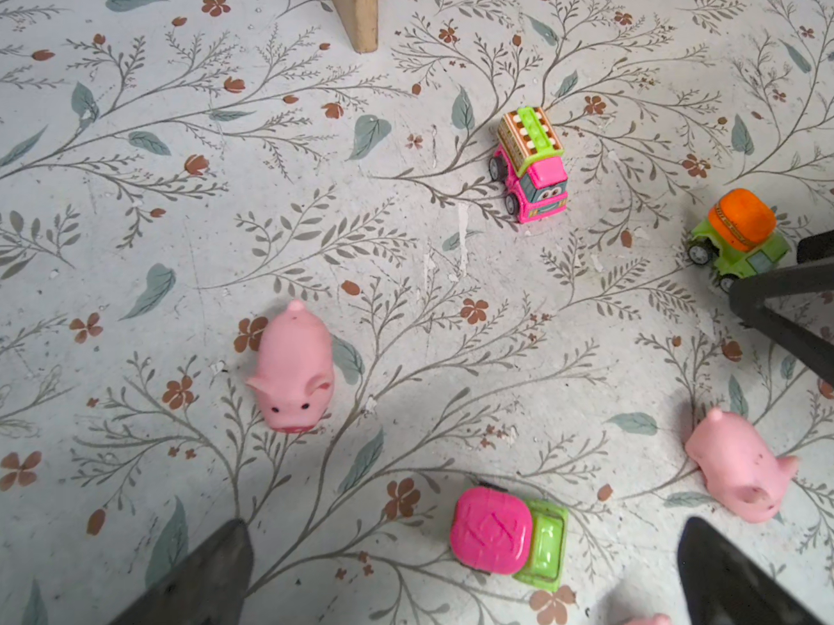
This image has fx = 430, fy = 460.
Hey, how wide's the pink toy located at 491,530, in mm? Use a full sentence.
The pink toy located at 491,530 is approximately 28 millimeters in width.
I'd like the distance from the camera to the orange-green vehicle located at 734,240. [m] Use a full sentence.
Relative to the camera, the orange-green vehicle located at 734,240 sits at a depth of 0.230 meters.
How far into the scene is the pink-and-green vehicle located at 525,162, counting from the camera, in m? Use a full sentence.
From the lens, the pink-and-green vehicle located at 525,162 is about 0.221 meters away.
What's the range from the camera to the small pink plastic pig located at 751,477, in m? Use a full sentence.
The distance between the lens and the small pink plastic pig located at 751,477 is 0.187 meters.
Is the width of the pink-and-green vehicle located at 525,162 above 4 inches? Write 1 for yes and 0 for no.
0
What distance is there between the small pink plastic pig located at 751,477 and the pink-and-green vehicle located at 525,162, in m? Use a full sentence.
The segment joining the small pink plastic pig located at 751,477 and the pink-and-green vehicle located at 525,162 has a length of 0.169 meters.
